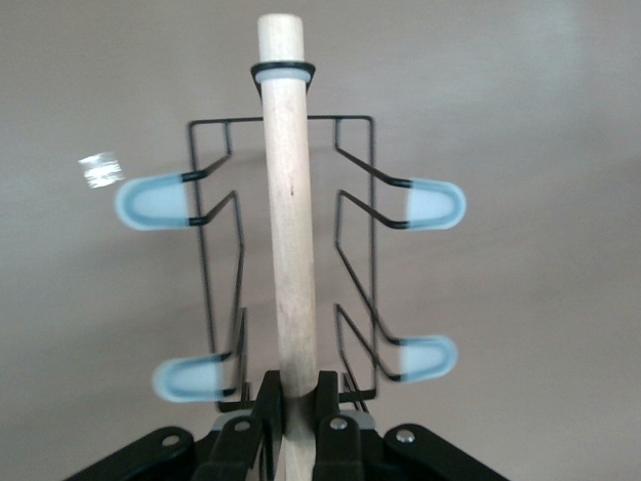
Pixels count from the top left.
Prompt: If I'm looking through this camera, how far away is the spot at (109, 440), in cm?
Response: Its depth is about 44.9 cm.

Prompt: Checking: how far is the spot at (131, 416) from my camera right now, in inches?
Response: Around 17.6 in.

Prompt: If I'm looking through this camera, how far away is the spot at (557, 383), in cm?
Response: Depth: 48.7 cm.

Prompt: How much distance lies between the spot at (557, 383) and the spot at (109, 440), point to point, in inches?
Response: I'd say 21.2 in.

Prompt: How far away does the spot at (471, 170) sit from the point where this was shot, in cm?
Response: About 43.0 cm from the camera.

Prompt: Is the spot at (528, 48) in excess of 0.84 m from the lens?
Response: No.

